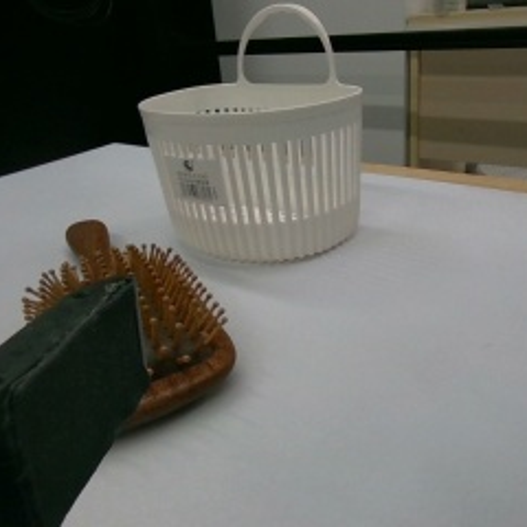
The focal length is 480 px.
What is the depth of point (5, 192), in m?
0.517
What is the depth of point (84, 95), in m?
1.466
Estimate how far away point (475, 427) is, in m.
0.187
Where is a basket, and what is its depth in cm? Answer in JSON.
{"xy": [253, 143], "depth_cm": 27.7}
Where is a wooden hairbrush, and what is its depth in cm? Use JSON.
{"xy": [192, 352], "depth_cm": 21.0}
